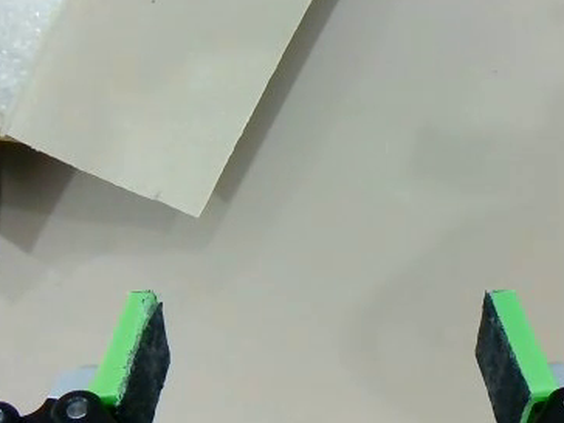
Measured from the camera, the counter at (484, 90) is 35.1 centimeters away.
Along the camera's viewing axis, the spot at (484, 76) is 35.1 centimeters out.
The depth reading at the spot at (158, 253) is 37.7 centimeters.
